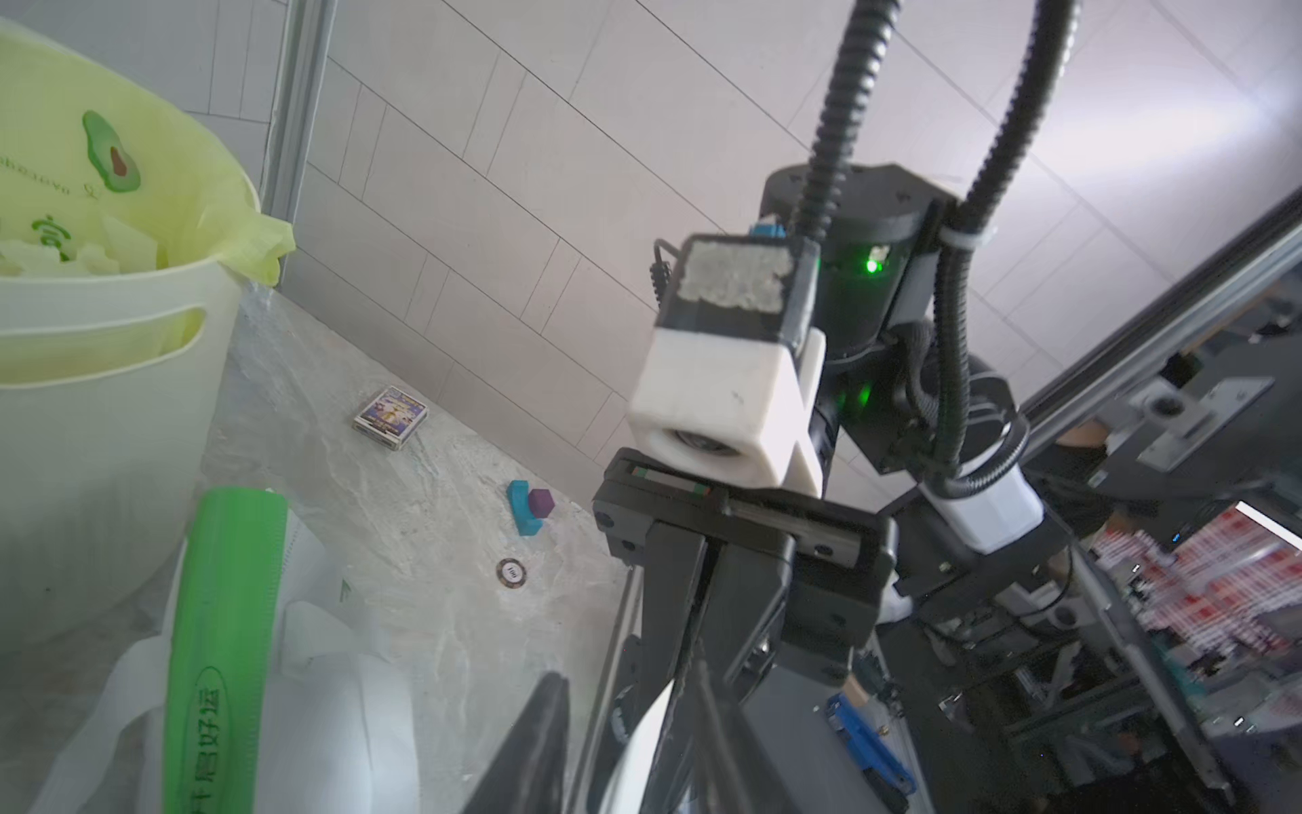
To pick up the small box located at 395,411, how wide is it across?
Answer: I'd put it at 69 millimetres.
